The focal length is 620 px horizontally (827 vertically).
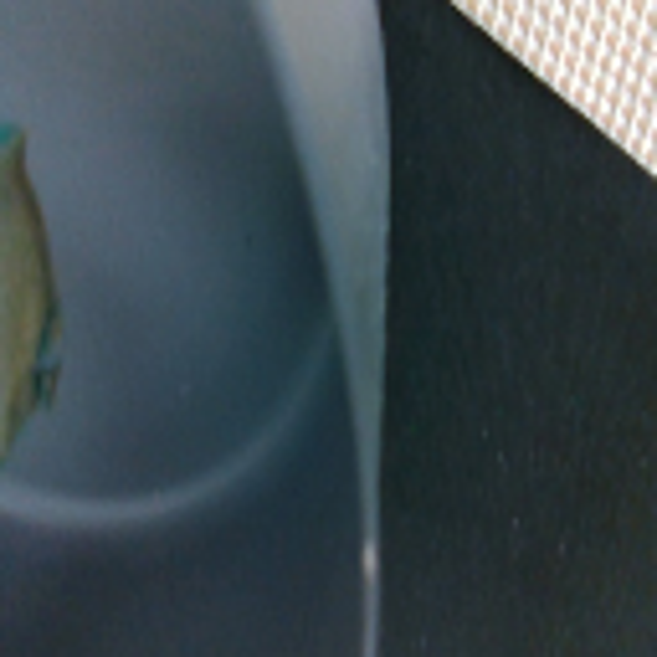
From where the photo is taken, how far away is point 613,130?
87 mm

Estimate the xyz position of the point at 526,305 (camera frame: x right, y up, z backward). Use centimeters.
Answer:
(3.0, 0.3, -9.6)

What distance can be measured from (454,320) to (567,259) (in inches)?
0.70

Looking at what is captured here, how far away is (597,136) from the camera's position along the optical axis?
0.087 metres

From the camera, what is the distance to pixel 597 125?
0.285ft

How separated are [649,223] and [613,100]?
1.6cm

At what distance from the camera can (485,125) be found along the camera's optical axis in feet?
0.279

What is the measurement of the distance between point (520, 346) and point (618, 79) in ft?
0.104

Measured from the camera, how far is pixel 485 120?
8.5 centimetres

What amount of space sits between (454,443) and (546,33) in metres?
0.049

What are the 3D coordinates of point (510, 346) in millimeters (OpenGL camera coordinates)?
(29, -1, -99)

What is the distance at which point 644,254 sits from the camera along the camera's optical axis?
0.311ft

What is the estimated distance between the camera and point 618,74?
3.32 inches

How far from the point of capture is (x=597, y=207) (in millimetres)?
91

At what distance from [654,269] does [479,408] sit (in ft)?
0.100

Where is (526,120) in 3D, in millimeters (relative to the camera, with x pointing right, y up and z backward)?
(27, 22, -85)

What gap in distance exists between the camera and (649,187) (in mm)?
91
